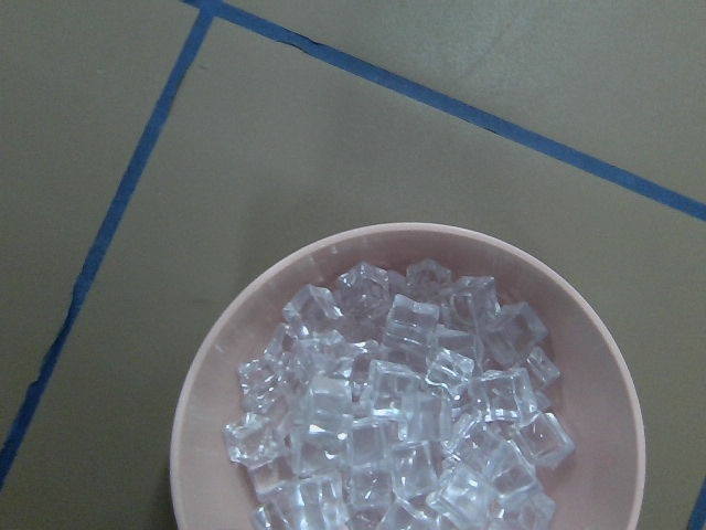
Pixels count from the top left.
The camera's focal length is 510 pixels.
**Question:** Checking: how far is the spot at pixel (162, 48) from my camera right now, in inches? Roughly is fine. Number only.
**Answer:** 12

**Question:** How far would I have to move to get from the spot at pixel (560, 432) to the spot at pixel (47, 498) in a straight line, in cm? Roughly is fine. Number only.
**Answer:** 30

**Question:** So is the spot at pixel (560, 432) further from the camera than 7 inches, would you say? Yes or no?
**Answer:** Yes

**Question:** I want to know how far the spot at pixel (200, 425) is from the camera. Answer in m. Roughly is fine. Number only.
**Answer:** 0.23

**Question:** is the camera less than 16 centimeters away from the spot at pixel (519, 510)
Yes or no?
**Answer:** No

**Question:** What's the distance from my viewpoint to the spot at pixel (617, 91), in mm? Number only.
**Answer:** 323

